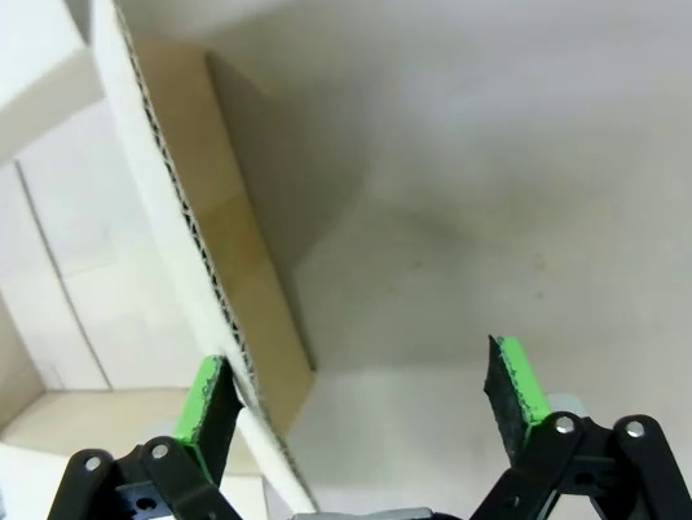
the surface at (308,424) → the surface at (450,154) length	24.4 centimetres.
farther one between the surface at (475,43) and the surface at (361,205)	The surface at (361,205).
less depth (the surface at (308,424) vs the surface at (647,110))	The surface at (647,110).
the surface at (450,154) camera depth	27.3 centimetres.
